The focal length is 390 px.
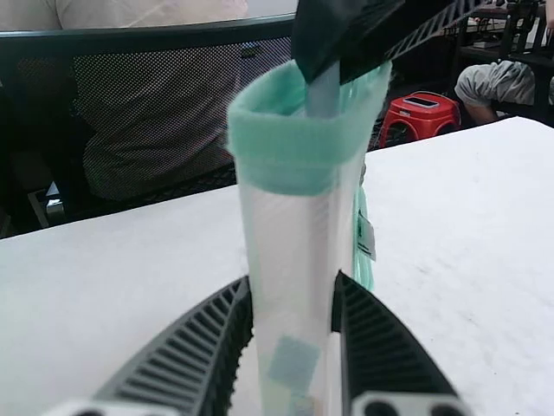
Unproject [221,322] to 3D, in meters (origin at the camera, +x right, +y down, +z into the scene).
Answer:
(-0.016, 0.032, 0.110)

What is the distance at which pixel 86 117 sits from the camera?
2.194 feet

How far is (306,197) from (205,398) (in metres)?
0.054

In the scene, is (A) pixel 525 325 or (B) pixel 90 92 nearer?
(A) pixel 525 325

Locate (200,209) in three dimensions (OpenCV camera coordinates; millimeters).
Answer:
(-101, 2, 505)

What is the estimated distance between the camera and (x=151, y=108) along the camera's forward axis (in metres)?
0.697

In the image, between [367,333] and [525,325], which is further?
[525,325]

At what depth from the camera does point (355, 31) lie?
0.100 metres

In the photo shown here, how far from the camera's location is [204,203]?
517mm

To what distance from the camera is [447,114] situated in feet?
6.861

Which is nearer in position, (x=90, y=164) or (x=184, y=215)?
(x=184, y=215)

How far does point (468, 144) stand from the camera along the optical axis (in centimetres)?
63.4

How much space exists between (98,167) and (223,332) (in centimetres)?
70.6

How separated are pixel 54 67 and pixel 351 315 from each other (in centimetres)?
65.6

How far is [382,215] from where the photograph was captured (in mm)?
463

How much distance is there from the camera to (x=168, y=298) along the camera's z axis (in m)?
0.364

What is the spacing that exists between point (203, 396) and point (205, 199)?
0.451 m

